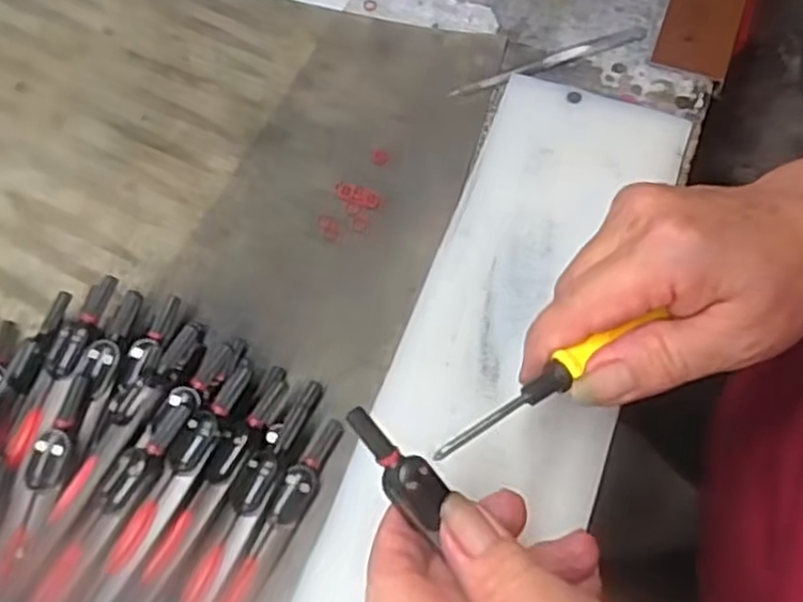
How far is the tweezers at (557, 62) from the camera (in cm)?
40.8
